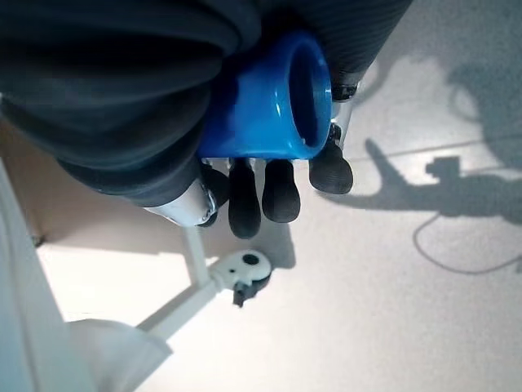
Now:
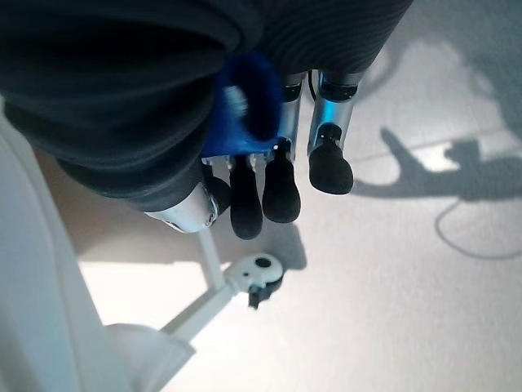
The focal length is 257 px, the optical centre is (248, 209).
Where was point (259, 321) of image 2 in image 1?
[243, 317]
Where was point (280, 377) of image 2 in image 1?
[261, 375]
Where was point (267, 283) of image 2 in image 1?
[253, 281]
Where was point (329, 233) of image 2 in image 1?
[321, 233]
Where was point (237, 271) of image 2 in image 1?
[224, 267]
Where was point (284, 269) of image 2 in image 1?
[272, 268]
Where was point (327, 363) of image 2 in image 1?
[309, 363]
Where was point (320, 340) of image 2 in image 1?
[304, 340]
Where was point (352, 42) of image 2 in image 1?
on the gripper
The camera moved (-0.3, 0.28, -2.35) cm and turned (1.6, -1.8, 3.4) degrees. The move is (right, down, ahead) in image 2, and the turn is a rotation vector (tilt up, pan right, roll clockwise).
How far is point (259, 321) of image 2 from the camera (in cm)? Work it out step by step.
In image 1: (243, 317)
Lens distortion: small
Corrected for the turn = (243, 317) rotated by (-1.6, 1.8, -3.4) degrees = (258, 325)
Disparity in y = 325 - 321 = 4 px, too small to triangulate
Estimated depth ≈ 67.8 cm
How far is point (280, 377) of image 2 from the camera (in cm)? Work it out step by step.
In image 1: (261, 375)
Lens distortion: small
Corrected for the turn = (261, 375) rotated by (-1.6, 1.8, -3.4) degrees = (280, 384)
Disparity in y = 384 - 377 = 7 px, too small to triangulate
Estimated depth ≈ 70.7 cm
